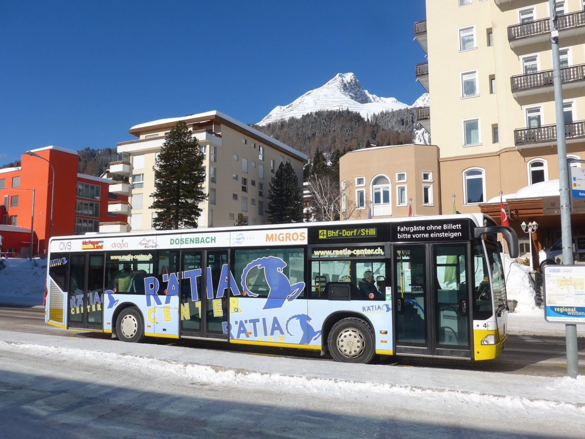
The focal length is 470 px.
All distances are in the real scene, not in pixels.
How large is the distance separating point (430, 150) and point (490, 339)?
86.0 ft

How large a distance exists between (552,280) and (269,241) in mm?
5602

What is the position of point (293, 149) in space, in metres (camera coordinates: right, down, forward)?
(0.11, -10.71, 71.62)

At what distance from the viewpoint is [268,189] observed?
65375mm

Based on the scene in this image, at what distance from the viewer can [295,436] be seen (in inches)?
208

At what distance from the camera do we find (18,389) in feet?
24.3

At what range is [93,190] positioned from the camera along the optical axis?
72688 mm

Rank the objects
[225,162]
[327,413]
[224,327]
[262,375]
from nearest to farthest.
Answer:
1. [327,413]
2. [262,375]
3. [224,327]
4. [225,162]

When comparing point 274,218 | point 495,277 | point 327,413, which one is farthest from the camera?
point 274,218

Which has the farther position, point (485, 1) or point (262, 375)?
point (485, 1)

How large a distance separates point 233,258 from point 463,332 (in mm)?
5174

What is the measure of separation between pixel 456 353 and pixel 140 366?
5788 millimetres

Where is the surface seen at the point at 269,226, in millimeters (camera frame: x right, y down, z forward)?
(-512, 148, 10547)

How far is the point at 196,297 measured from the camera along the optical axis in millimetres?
11211

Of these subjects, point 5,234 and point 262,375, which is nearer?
point 262,375

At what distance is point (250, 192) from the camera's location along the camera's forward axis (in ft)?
199

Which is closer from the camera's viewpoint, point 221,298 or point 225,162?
point 221,298

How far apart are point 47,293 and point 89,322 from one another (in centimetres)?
200

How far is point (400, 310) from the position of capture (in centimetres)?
908

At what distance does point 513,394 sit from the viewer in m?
6.32

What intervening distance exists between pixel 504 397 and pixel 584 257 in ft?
84.1

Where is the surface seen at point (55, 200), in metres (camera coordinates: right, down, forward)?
(-32.52, -2.60, 64.50)

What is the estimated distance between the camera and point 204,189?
49844 mm
